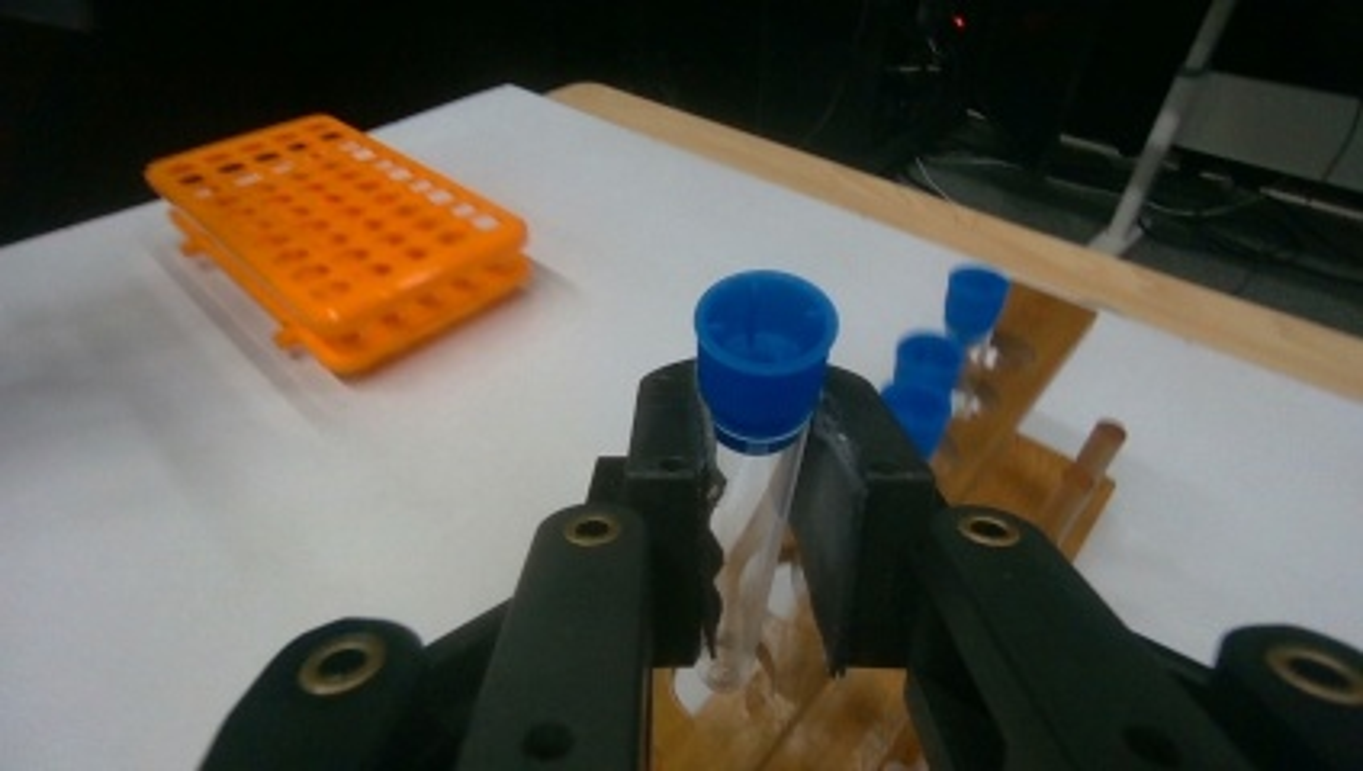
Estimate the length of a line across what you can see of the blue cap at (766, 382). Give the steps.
Real size ≈ 1.9 cm
Endpoints: (766, 271), (766, 451)
Size in pixels = 451 − 271 = 180 px
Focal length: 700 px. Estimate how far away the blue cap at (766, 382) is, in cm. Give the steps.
Distance = focal length × real size / size in pixels = 700 × 1.9 / 180 = 7.4 cm
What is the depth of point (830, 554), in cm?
8.1
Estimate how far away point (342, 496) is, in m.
0.30
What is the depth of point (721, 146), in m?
0.61
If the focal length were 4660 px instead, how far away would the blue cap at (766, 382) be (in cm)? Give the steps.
Distance = focal length × real size / size in pixels = 4660 × 1.9 / 180 = 49.2 cm
